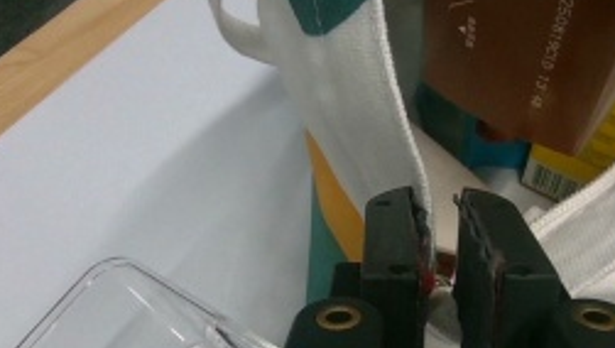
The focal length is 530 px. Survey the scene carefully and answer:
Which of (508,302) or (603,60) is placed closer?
(508,302)

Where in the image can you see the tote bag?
(358,82)

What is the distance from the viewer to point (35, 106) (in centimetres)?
34.3

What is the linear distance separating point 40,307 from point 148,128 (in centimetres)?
10.9

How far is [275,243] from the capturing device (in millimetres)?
255

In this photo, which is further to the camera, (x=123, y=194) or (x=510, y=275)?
(x=123, y=194)

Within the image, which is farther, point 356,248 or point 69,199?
point 69,199

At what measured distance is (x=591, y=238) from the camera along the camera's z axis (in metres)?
0.118

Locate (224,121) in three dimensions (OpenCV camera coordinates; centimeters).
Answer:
(-4.5, -2.9, 30.9)

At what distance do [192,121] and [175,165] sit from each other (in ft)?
0.101

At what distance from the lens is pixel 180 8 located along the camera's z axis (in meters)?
0.377

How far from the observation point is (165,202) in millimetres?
283

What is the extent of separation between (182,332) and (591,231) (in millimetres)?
180

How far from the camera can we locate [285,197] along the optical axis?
270 millimetres

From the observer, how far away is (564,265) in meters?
0.118

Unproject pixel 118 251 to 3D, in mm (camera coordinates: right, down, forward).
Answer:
(-90, 38, 271)

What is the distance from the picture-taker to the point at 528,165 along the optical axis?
0.233m

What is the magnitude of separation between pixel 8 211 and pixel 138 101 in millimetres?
90
